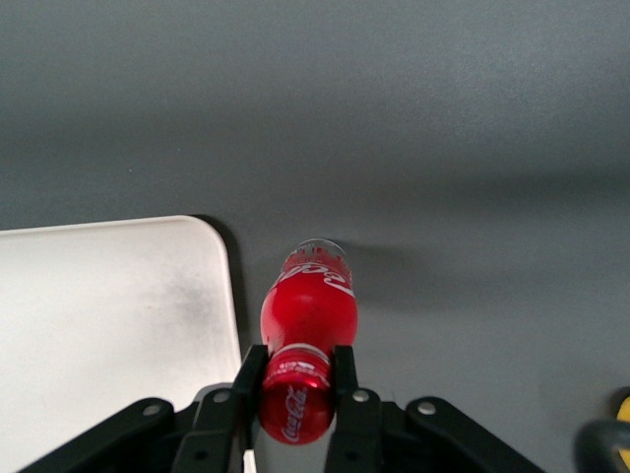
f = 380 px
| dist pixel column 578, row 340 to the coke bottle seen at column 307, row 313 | 262 mm |
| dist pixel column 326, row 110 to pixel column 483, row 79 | 117 mm |
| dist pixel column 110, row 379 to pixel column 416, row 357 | 258 mm |
